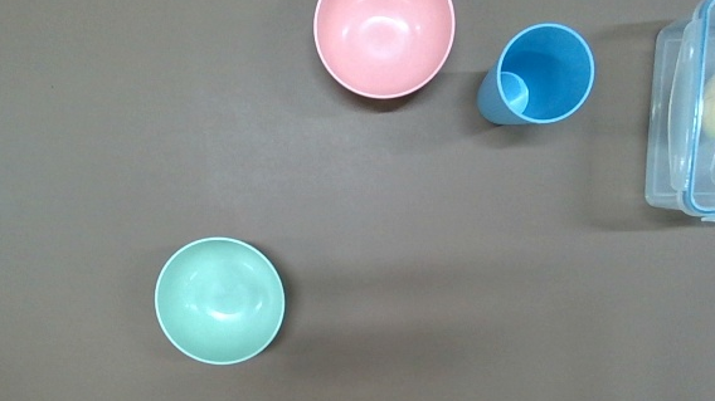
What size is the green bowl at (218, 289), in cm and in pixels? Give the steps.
Real size ≈ 13.9 cm
Edge pixels: (155, 301), (283, 301)
Size in pixels = 283 − 155 = 128 px
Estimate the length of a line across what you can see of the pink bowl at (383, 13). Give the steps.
Real size ≈ 13.6 cm
Edge pixels: (314, 25), (453, 25)
Size in pixels = 453 − 314 = 139 px
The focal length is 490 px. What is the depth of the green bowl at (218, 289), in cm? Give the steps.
Depth = focal length × real size / size in pixels = 490 × 13.9 / 128 = 53.2 cm
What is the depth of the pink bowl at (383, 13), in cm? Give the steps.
Depth = focal length × real size / size in pixels = 490 × 13.6 / 139 = 47.9 cm
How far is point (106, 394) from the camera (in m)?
0.578
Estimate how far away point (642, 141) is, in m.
0.521
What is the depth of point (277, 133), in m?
0.533
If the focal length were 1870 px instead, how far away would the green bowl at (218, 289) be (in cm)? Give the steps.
Depth = focal length × real size / size in pixels = 1870 × 13.9 / 128 = 203.1 cm
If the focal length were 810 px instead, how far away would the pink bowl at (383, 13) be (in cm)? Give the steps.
Depth = focal length × real size / size in pixels = 810 × 13.6 / 139 = 79.3 cm
